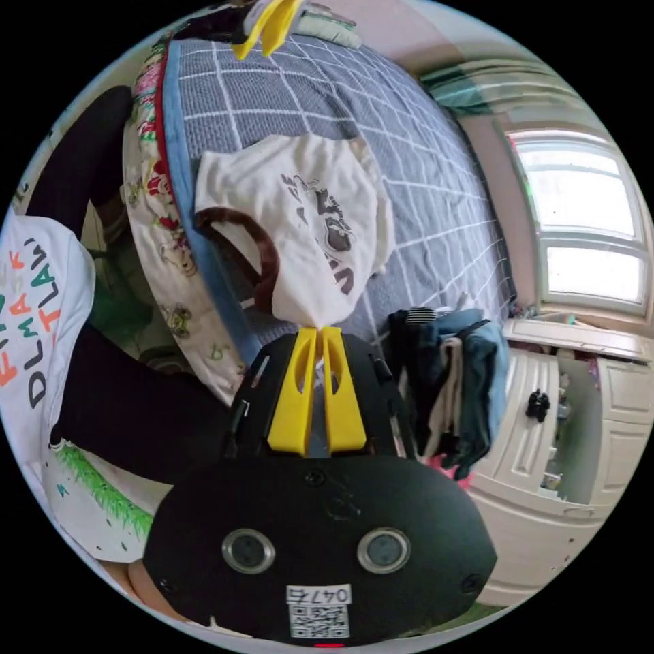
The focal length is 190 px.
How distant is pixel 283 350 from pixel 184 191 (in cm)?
25.9

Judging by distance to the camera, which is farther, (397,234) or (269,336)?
(397,234)

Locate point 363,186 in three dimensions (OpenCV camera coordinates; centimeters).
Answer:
(6.4, -26.8, 29.4)

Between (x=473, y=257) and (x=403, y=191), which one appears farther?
(x=473, y=257)

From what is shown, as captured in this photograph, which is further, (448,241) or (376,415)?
(448,241)

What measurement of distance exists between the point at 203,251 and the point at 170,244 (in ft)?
0.165

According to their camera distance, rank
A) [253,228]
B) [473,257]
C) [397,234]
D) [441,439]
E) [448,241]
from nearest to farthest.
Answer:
[253,228], [441,439], [397,234], [448,241], [473,257]

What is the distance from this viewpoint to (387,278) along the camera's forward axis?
0.390 meters

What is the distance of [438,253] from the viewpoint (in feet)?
1.673

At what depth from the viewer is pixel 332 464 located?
4.7 cm

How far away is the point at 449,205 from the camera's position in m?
0.567

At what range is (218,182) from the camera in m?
0.173

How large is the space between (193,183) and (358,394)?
30.5cm

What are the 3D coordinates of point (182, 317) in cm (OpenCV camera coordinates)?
(-19.4, -1.7, 20.8)

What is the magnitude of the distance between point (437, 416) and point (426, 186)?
653 millimetres

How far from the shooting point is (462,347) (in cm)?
24.1

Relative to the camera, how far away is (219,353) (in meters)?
0.235

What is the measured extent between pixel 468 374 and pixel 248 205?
1.237 ft

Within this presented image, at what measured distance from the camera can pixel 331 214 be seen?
27.7 cm

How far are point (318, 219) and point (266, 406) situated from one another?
0.284 metres

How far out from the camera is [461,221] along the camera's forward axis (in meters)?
0.631

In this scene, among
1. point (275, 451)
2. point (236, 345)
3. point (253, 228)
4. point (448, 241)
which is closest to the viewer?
point (275, 451)

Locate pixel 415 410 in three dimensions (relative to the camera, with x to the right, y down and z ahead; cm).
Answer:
(17.7, 16.6, 34.9)
